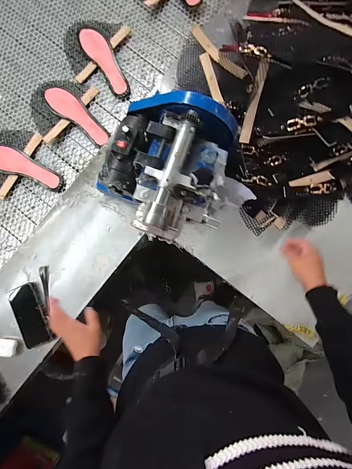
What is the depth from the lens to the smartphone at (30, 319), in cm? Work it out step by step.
Opposite edges: (20, 286), (41, 344)
Physical size across the line of sight ≈ 16.9 cm
Apparent size = sqrt((41 - 20)^2 + (344 - 286)^2) = 62 px
Focal length ≈ 240 px
Distance from the camera = focal length * physical size / apparent size = 240 * 16.9 / 62 = 65.4 cm
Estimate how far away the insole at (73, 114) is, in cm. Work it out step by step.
Opposite edges: (45, 90), (108, 137)
Physical size across the line of sight ≈ 23.2 cm
Apparent size = sqrt((108 - 45)^2 + (137 - 90)^2) = 79 px
Distance from the camera = focal length * physical size / apparent size = 240 * 23.2 / 79 = 70.5 cm
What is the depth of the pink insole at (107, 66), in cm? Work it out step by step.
Opposite edges: (83, 27), (129, 93)
Physical size across the line of sight ≈ 24.2 cm
Apparent size = sqrt((129 - 83)^2 + (93 - 27)^2) = 80 px
Distance from the camera = focal length * physical size / apparent size = 240 * 24.2 / 80 = 72.6 cm
